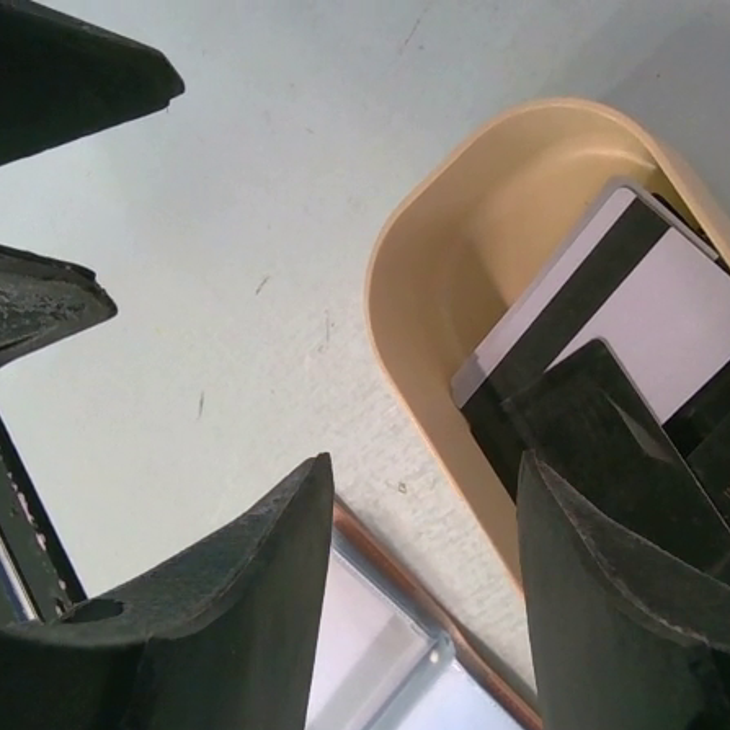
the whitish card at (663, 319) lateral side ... right
